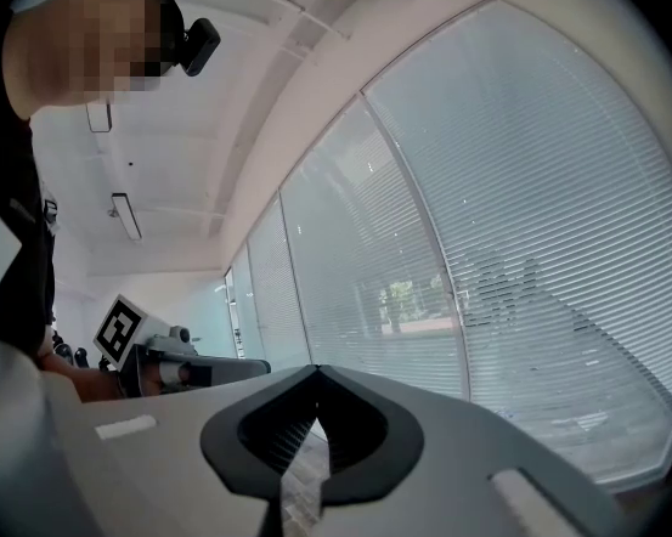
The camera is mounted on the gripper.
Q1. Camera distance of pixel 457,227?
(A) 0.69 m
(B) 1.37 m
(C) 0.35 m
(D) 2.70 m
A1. A

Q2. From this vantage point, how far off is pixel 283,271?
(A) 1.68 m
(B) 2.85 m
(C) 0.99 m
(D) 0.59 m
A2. A

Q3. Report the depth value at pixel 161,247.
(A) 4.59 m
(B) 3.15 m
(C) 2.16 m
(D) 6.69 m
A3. B

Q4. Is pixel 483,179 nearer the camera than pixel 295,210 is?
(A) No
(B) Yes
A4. B

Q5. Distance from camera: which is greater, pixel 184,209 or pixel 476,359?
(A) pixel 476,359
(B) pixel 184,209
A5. B

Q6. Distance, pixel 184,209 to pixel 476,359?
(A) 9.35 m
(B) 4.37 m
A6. B

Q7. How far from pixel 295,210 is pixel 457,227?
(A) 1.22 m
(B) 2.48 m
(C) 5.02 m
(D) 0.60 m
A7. A

